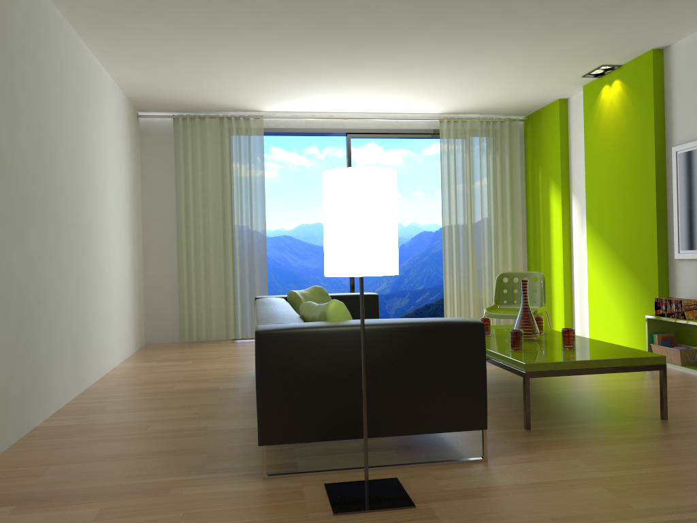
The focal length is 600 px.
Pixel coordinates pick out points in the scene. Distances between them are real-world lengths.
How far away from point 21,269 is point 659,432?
345 cm

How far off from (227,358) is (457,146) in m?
3.78

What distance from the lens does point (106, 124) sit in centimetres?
531

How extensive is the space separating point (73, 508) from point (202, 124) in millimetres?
5298

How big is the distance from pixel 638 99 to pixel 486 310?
2.31m

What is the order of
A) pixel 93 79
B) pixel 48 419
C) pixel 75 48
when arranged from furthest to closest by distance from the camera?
pixel 93 79, pixel 75 48, pixel 48 419

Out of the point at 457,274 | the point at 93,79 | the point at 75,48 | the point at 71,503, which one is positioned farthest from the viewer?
the point at 457,274

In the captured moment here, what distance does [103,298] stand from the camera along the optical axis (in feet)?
16.6

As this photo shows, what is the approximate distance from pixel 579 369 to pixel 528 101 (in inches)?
173

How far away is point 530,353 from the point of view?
3458mm

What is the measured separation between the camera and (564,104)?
6733 millimetres

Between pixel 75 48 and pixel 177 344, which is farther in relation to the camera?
pixel 177 344

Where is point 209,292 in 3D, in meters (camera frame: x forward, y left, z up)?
(6.89, 1.59, -0.35)

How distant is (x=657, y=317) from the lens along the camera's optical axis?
4.89 metres

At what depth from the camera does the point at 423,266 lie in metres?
13.5

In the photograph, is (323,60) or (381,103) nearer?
(323,60)

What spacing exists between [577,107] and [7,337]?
5.83 meters

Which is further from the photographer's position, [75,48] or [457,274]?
[457,274]

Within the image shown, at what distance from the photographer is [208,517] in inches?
85.2

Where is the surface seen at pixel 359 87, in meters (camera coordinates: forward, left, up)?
(6.08, -0.11, 1.75)

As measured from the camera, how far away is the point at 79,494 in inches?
94.8

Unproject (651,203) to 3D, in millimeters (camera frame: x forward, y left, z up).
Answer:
(5206, -2615, 502)

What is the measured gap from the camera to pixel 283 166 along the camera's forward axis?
13284 mm
